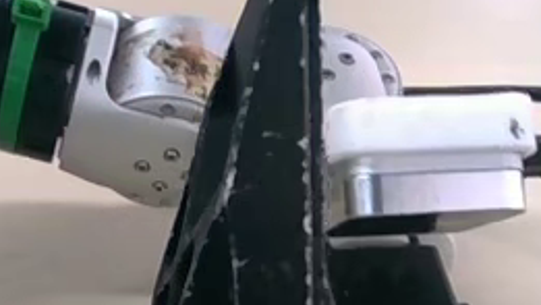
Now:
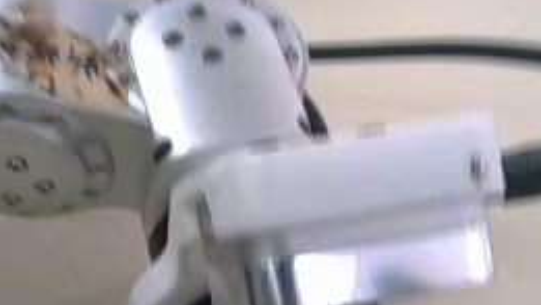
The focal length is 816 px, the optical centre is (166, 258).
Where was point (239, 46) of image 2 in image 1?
[348, 68]
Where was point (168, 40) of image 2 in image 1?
hidden
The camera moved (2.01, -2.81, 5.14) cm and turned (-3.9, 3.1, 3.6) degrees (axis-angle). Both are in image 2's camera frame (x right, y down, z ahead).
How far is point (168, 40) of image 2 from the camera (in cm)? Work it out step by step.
In image 1: hidden, so can't triangulate
Depth ≈ 21.7 cm
